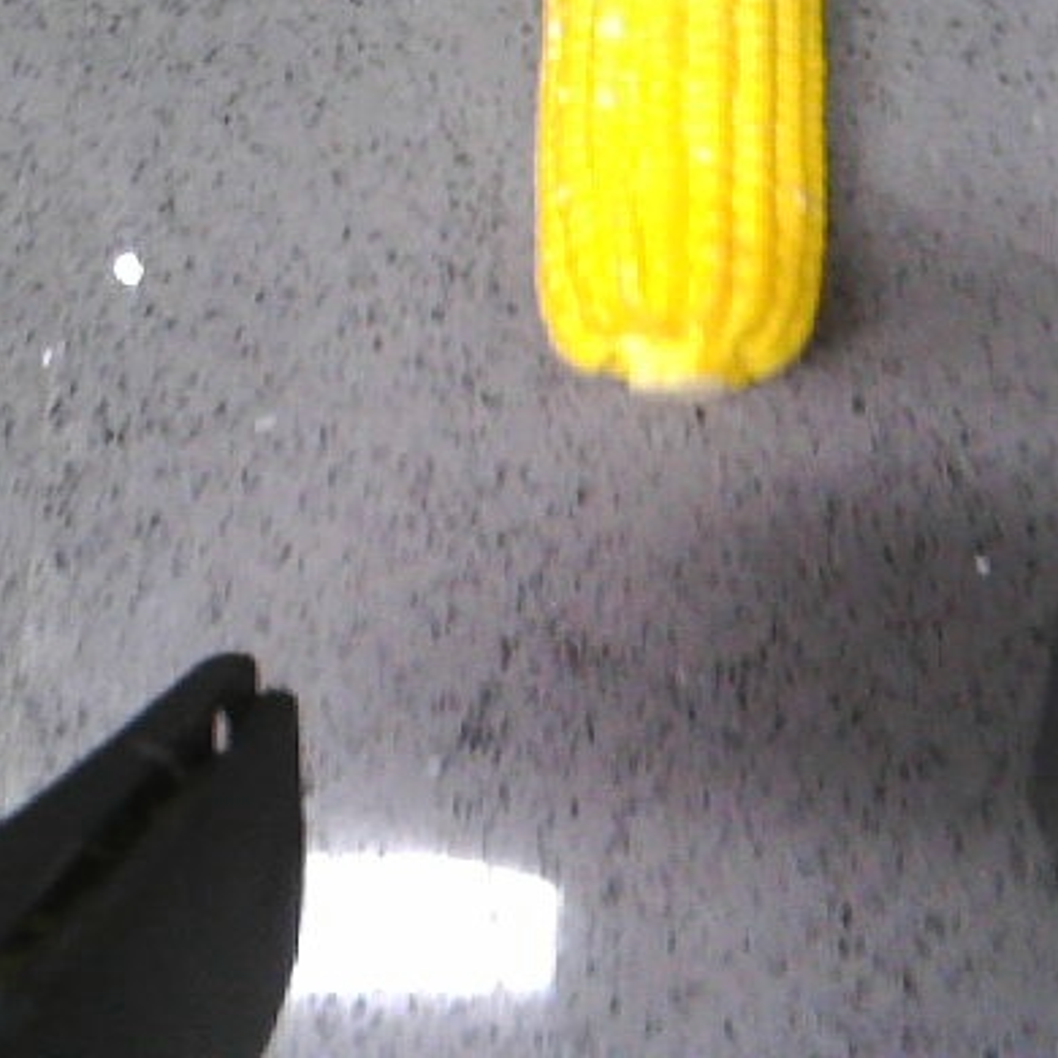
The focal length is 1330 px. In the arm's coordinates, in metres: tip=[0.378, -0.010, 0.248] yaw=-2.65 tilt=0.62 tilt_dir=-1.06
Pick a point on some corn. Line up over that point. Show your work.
Corn: pixel (679, 58)
Where the gripper would land: (677, 736)
Offset right in the image ≈ 0.004 m
Offset up in the image ≈ 0.110 m
Image right, in the arm's axes = (cos(yaw), sin(yaw)) = (cos(-2.65), sin(-2.65)) = (-0.882, -0.472)
Image up, in the arm's axes = (-sin(yaw), cos(yaw)) = (0.472, -0.882)
Move = offset right * image right + offset up * image up = 0.004 * (-0.882, -0.472) + 0.110 * (0.472, -0.882) = (0.048, -0.099) m
Goal = tip + move = (0.378, -0.010) + (0.048, -0.099) = (0.426, -0.109) m
Length of the move = sqrt(0.048^2 + (-0.099)^2) = 0.110 m
Lined up to begin with (within 0.02 m)? 0.110 >= 0.02, so no
